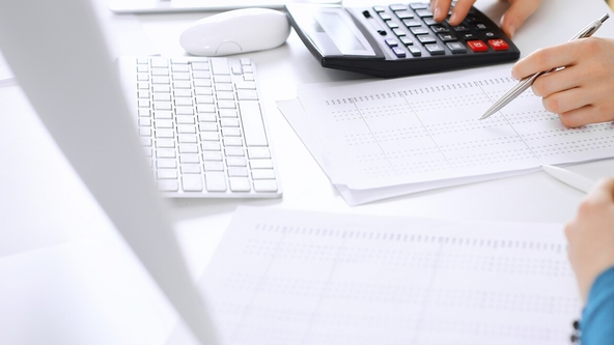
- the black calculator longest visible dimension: 197 mm
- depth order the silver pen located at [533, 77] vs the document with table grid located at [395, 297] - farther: the silver pen
